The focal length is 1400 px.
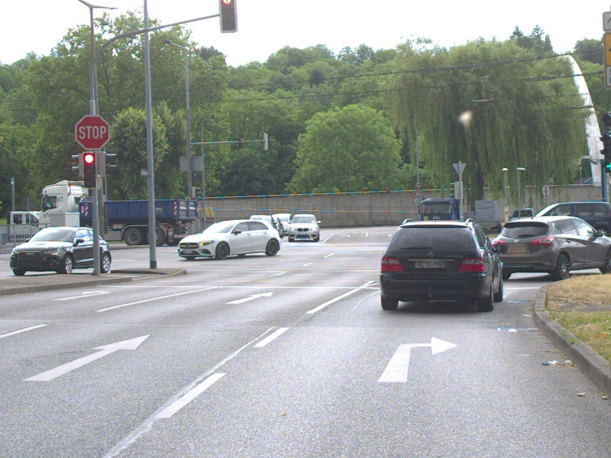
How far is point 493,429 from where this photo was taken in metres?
9.65

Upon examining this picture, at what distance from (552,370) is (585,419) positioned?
10.6 ft

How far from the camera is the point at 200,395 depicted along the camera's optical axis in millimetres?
11542

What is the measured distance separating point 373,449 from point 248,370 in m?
4.73

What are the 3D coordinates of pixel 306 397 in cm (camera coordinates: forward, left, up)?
(1137, -1, -136)

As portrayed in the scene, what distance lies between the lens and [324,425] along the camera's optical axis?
32.5 feet

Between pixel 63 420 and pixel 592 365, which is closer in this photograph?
pixel 63 420

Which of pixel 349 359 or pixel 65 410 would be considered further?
pixel 349 359

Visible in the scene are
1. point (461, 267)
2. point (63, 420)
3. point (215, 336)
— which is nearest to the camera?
point (63, 420)

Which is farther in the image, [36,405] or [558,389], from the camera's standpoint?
[558,389]

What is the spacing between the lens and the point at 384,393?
11.6 metres

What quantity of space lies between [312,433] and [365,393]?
2.19 m

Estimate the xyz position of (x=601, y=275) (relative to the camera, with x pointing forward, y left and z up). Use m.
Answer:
(30.45, -6.45, -1.00)

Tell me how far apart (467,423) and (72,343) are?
7.34m

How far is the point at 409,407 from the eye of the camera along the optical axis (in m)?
10.7

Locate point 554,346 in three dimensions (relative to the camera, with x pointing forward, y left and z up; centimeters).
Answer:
(1593, -285, -134)

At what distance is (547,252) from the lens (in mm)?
32637

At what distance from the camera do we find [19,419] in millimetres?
10184

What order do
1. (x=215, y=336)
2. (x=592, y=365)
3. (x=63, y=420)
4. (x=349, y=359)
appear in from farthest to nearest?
(x=215, y=336) → (x=349, y=359) → (x=592, y=365) → (x=63, y=420)

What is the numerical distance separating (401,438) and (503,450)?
0.74 metres

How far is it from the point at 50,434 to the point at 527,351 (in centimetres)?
717

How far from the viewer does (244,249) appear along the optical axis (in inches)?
2030

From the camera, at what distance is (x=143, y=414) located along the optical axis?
1050cm
